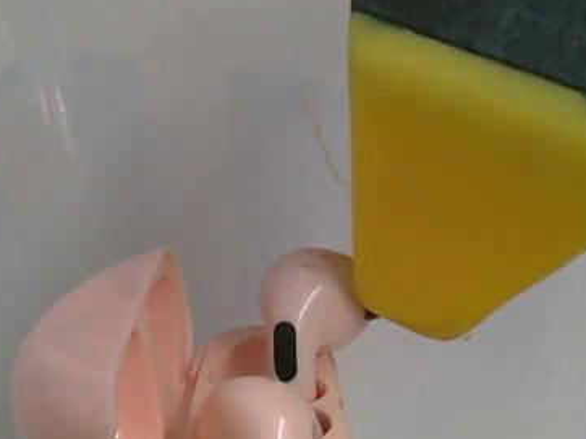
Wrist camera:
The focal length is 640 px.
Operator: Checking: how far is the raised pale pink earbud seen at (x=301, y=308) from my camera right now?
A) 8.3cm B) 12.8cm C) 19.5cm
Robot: A)
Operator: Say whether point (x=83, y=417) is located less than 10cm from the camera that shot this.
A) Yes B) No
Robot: A)
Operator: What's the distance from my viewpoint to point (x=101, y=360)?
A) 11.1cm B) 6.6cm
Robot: B)
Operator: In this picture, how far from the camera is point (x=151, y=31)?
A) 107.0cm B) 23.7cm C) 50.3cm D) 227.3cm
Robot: C)
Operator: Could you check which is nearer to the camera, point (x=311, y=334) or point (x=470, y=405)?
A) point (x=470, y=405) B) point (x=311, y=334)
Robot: B)
